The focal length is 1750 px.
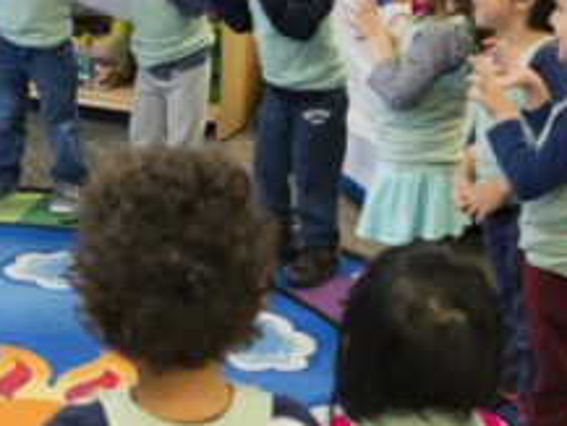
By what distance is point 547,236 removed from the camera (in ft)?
9.52

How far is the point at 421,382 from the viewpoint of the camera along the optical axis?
1.74 m

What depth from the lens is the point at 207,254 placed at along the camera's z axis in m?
1.69

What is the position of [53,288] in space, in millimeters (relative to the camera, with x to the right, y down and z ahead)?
(-535, 176, 4041)

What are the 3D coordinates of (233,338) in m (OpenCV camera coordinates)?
(-0.05, 0.12, 1.70)

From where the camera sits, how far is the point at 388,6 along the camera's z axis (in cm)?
444

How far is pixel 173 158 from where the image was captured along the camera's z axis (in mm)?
1736

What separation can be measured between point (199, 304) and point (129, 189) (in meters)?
0.13

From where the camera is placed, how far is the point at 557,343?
2.91 meters

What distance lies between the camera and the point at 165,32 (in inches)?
168

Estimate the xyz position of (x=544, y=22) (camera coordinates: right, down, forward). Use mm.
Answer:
(444, -328, 3080)

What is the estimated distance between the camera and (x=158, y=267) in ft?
5.47

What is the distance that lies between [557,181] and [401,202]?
0.91 meters

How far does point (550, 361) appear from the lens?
2.93m
